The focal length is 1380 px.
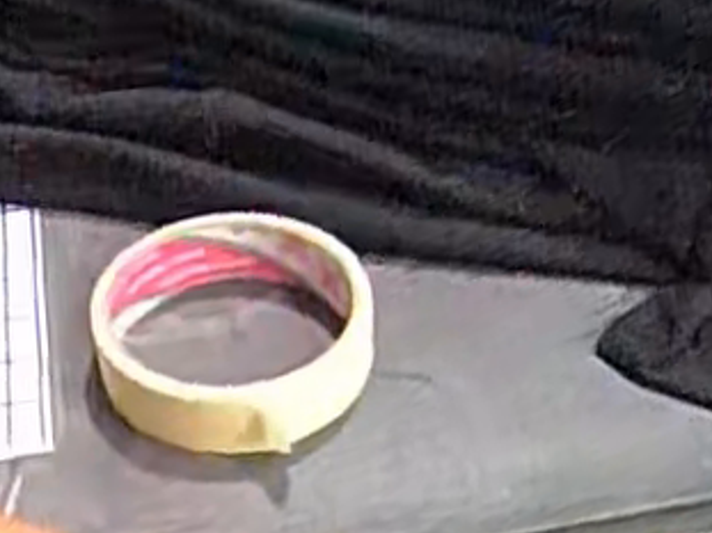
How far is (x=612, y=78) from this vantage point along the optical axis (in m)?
0.473

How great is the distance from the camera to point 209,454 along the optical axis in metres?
0.419

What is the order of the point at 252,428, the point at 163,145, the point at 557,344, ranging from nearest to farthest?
the point at 252,428
the point at 557,344
the point at 163,145

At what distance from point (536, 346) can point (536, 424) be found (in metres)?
0.034

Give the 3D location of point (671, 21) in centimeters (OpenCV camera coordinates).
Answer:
(10.6, -8.2, 45.9)

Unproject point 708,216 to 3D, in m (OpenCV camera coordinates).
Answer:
(0.122, -0.017, 0.471)

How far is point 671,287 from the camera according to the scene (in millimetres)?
467

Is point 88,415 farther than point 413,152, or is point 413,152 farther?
point 413,152

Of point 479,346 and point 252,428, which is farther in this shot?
point 479,346

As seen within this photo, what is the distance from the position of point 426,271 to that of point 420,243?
0.034ft

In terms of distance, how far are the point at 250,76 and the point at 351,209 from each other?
0.194 feet

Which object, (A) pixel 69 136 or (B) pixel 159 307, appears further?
(A) pixel 69 136

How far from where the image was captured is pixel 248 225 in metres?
0.468

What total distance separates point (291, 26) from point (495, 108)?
0.077m

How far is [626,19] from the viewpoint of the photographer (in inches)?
18.21

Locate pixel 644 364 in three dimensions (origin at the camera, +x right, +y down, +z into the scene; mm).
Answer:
(94, 32, 448)

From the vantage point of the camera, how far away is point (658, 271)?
475 mm

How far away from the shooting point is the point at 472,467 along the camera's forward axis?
41.8 centimetres

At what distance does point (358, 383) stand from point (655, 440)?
95mm

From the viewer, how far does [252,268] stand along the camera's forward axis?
0.473 metres

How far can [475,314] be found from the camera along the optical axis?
18.56 inches

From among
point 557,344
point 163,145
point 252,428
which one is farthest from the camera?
point 163,145

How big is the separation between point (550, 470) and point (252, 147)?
167mm
